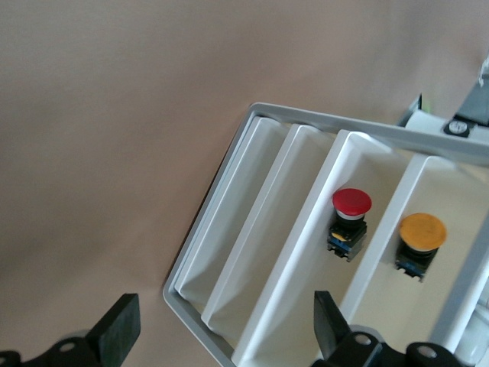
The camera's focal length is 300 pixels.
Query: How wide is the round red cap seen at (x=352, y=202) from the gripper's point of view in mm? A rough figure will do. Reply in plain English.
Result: I'd put it at 38 mm.
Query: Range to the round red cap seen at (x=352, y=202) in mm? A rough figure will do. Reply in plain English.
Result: Estimated at 304 mm.
